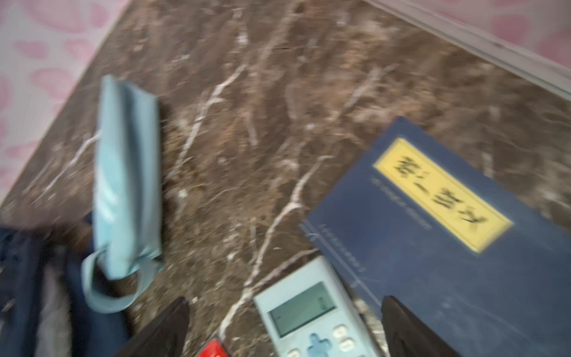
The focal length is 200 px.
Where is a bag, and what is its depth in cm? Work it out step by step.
Position in the image: (128, 205)
Opposite edges: (117, 311), (141, 89)
Apparent span = √((141 - 117)² + (311 - 89)²) = 223 px
Physical span ≈ 25.4 cm
Depth = focal length × physical span / apparent span = 200 × 25.4 / 223 = 22.8 cm
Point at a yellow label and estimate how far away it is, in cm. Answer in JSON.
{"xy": [462, 212], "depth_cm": 15.2}
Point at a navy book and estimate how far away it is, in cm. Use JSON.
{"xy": [419, 229], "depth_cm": 16.1}
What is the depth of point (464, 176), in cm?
15.3
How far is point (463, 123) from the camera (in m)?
0.171
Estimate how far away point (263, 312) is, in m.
0.189
